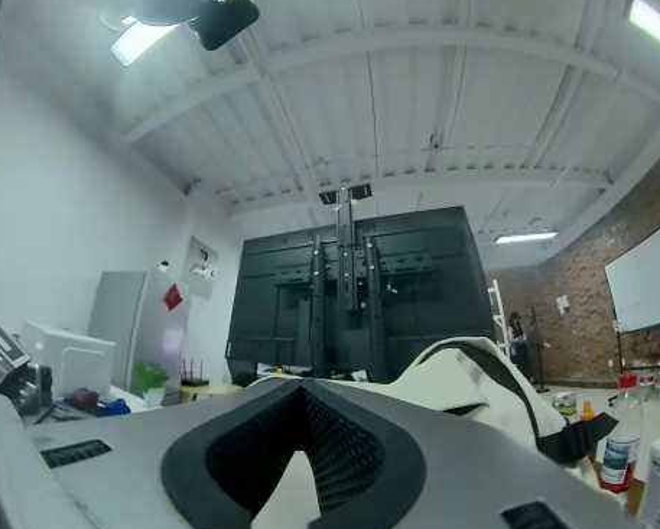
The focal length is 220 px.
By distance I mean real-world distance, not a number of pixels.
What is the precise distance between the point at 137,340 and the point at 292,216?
2.544 metres

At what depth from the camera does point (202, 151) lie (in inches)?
77.25

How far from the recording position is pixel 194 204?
218.0 cm

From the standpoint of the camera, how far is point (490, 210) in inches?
119.12

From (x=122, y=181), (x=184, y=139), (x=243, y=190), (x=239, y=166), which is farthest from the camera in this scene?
(x=243, y=190)

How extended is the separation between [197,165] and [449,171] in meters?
2.950

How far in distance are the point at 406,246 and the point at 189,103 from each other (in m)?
1.900

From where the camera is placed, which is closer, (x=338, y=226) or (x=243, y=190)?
(x=338, y=226)

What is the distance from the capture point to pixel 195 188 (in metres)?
2.269

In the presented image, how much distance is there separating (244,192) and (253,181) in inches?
10.61

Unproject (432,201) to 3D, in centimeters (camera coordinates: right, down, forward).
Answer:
(144.5, -87.8, 291.1)

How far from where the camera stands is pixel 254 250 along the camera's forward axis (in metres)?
1.227

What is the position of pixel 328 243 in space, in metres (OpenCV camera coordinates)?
(-0.006, -0.098, 1.021)

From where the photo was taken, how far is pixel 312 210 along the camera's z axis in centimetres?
306.7

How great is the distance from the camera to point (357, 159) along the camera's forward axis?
2.248m

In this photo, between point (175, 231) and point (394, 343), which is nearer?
point (394, 343)

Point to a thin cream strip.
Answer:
[280, 521]

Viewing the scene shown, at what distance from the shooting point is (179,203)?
83.78 inches
